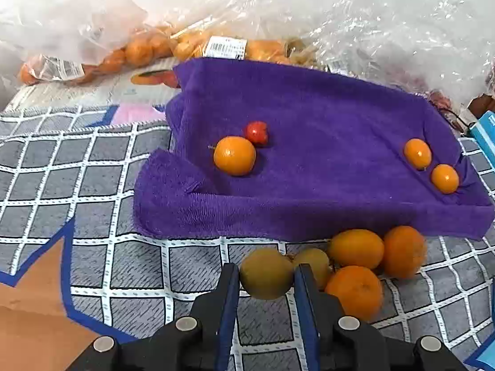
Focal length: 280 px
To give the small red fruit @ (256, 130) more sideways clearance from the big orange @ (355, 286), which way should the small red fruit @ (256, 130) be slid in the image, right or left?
Left.

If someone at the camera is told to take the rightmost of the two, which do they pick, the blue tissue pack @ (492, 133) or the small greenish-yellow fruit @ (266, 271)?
The blue tissue pack.

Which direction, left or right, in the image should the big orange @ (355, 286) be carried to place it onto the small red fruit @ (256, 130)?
Left.

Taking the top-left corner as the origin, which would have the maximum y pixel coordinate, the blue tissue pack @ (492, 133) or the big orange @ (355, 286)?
The big orange.

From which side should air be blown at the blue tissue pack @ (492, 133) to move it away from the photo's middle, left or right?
Left.

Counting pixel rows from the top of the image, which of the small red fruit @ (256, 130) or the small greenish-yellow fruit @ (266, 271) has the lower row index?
The small red fruit.

